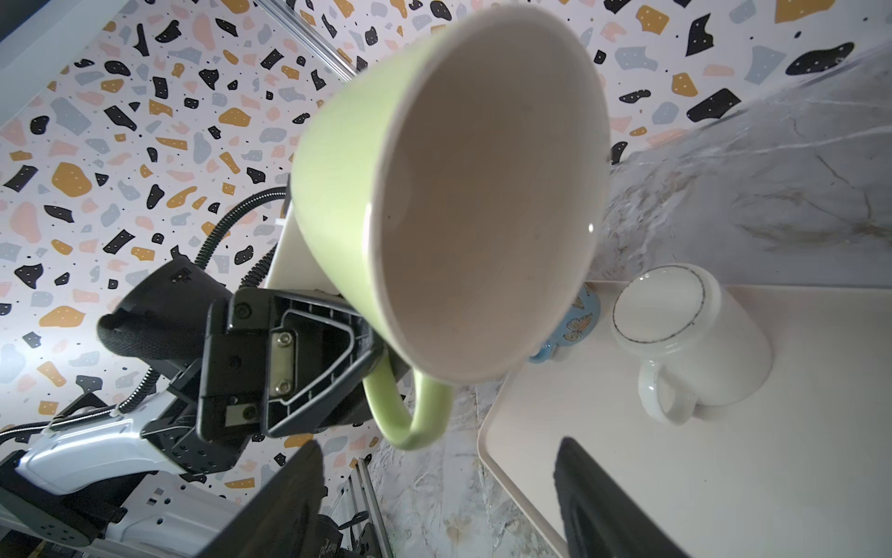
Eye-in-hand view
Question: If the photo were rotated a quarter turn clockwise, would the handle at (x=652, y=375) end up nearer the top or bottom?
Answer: Bottom.

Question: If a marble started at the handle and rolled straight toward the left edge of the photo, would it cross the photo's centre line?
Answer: Yes.

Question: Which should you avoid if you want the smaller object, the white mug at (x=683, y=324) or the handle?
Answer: The white mug.

